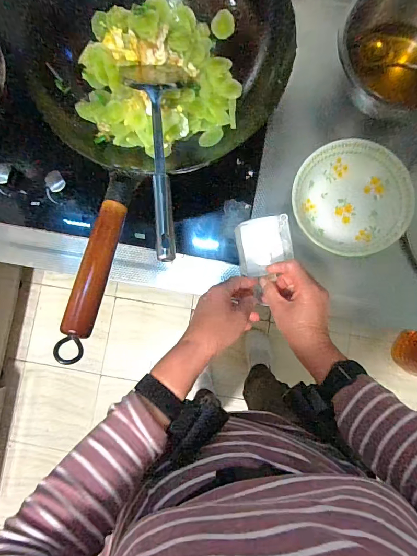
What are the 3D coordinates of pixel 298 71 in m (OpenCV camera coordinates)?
(0.161, -0.369, 0.629)

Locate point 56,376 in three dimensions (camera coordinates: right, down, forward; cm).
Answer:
(-59.1, 38.2, 136.7)

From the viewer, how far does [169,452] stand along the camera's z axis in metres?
0.35

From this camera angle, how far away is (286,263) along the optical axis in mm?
490

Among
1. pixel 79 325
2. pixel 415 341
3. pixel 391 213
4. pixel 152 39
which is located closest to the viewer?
pixel 79 325

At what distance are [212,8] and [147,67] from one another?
131 millimetres

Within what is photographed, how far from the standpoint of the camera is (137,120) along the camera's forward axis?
0.50 metres

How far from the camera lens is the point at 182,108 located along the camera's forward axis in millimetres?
507

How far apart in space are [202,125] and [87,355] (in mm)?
1066

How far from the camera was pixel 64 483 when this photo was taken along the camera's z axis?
0.30 meters

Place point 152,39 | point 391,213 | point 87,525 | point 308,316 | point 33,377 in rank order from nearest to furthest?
1. point 87,525
2. point 308,316
3. point 152,39
4. point 391,213
5. point 33,377

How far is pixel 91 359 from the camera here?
1331 mm

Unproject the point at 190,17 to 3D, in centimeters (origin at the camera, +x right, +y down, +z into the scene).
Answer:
(-2.6, -38.0, 51.4)

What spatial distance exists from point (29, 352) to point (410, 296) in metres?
1.42

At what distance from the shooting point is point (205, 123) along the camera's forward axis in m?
0.51

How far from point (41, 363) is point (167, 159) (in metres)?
1.16

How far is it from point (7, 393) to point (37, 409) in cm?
13.3

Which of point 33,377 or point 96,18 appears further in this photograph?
point 33,377

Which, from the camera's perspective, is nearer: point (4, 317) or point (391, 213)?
point (391, 213)

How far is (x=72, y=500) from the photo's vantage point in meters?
0.29

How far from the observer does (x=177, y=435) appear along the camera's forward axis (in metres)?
0.35

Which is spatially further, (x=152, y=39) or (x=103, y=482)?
(x=152, y=39)

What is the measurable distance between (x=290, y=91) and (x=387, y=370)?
1.10m
